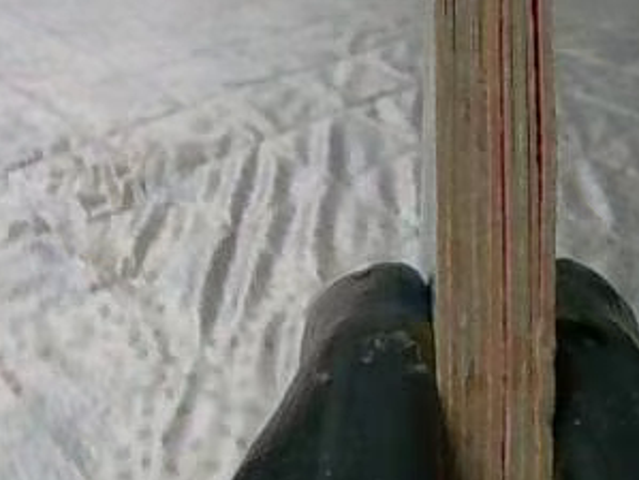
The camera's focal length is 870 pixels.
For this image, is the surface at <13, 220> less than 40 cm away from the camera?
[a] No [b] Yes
[a] No
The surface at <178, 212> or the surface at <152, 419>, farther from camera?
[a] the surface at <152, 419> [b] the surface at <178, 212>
[b] the surface at <178, 212>
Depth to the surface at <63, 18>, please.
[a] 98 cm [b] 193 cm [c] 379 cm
[a] 98 cm
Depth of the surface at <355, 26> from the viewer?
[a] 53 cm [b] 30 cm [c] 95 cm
[c] 95 cm
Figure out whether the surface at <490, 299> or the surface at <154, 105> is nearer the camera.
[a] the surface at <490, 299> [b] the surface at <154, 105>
[a] the surface at <490, 299>
